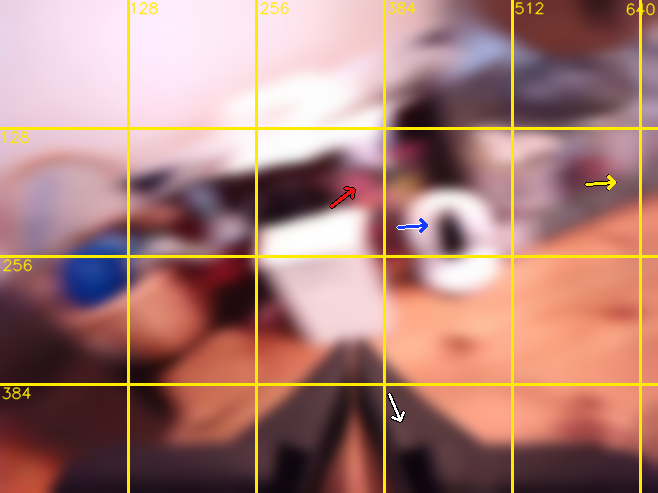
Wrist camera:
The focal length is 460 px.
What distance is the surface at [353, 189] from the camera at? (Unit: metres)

approx. 0.416 m

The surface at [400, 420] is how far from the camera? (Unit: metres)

approx. 0.086 m

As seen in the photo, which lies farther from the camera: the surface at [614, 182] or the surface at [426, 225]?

the surface at [614, 182]

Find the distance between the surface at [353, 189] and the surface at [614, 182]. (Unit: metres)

approx. 0.303 m

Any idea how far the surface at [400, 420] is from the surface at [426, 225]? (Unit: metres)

approx. 0.344 m

